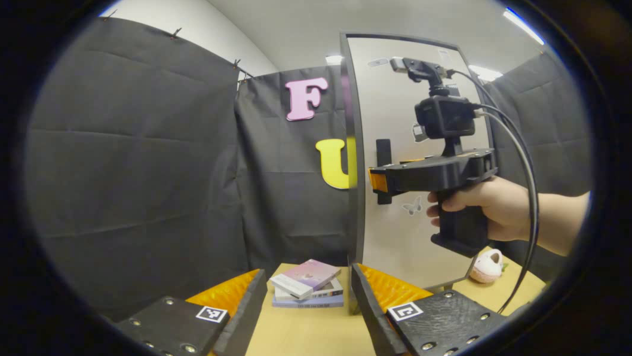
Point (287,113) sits 1200 mm from the camera.
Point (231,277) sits 955 mm from the camera.
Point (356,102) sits 416 mm from the camera.
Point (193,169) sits 859 mm from the camera.
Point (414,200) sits 421 mm from the camera.
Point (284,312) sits 563 mm from the camera.
